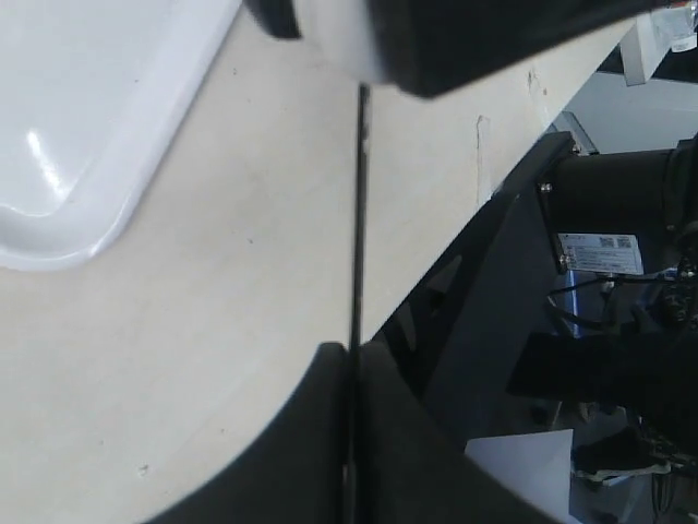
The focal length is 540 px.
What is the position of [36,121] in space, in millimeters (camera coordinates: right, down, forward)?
(-110, -41, 193)

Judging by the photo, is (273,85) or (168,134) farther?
(273,85)

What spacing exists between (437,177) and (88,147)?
24.1 cm

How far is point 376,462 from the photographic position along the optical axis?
73mm

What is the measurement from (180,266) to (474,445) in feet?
0.866

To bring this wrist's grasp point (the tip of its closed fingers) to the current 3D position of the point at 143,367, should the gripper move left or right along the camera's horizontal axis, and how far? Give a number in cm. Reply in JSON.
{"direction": "left", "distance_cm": 8.6}

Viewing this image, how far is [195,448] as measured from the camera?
24.0 centimetres

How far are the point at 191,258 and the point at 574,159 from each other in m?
0.348

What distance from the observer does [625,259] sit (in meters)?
0.444

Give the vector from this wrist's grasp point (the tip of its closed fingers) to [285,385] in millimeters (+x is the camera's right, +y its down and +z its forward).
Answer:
(-34, 44, 157)

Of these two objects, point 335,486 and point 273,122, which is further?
point 273,122

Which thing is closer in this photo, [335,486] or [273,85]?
[335,486]

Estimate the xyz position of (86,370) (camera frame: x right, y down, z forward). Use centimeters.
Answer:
(-10.0, 5.1, 20.7)

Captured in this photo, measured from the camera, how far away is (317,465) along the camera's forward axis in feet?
0.233

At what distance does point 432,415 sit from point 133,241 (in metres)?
0.360

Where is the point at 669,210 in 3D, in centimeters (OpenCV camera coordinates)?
(23.2, -2.0, 39.2)

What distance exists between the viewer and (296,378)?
282 millimetres

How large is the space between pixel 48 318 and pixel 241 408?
3.87 inches

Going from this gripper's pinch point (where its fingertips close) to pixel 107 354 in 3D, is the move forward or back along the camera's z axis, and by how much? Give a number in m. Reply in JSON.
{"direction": "forward", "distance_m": 0.093}

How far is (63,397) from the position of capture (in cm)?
20.1

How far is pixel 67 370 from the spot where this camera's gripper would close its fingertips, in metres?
0.136

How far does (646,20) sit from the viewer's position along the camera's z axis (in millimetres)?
747

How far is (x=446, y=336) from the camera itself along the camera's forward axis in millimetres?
468

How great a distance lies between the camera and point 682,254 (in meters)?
0.410

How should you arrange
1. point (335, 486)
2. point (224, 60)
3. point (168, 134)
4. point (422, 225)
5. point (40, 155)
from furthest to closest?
point (422, 225)
point (224, 60)
point (168, 134)
point (40, 155)
point (335, 486)

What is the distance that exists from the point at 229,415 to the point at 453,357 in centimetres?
27.0

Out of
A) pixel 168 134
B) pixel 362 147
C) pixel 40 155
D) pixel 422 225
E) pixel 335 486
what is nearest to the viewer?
pixel 335 486
